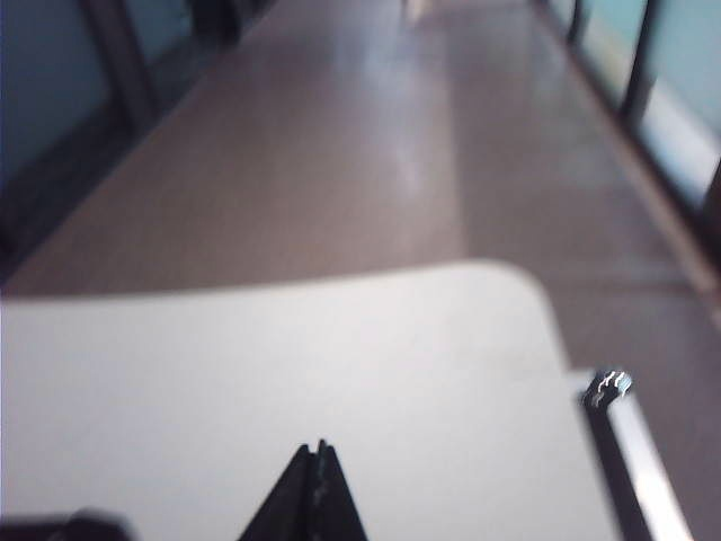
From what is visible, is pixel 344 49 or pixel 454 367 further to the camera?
pixel 344 49

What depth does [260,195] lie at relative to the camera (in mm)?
1971

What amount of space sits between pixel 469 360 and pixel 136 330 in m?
0.24

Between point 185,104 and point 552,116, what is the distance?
188.3 centimetres

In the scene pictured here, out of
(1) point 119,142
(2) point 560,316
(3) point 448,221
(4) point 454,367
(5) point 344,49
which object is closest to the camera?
(4) point 454,367

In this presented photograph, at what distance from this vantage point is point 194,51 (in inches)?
120.73

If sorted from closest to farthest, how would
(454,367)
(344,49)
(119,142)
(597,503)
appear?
(597,503), (454,367), (119,142), (344,49)

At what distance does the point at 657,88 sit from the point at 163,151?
2.04 m

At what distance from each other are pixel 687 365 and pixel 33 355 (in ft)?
4.21

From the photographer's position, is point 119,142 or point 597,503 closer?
point 597,503

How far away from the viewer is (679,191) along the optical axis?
1639 mm

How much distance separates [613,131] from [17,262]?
2279mm

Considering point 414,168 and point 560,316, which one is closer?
point 560,316

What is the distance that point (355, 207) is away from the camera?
183.6cm

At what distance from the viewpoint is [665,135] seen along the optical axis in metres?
1.84

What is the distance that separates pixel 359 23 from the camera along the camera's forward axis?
11.907ft

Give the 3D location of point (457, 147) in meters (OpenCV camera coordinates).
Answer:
(0.377, -0.504, 2.122)

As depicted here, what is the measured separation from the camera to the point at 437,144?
2.16m

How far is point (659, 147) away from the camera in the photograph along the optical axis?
1841 millimetres

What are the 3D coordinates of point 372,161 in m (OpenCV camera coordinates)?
(0.022, -0.439, 2.095)

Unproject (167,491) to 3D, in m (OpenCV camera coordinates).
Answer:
(-0.109, 0.122, 0.281)

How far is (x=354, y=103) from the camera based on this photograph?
2570 mm

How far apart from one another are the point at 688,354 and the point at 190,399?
1.24 m
